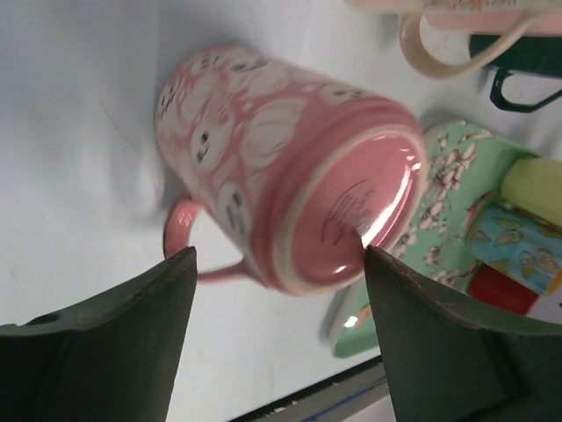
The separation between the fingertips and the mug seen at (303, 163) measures 0.05 m.
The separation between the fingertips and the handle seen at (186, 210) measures 0.09 m.
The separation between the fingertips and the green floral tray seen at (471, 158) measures 0.34 m.
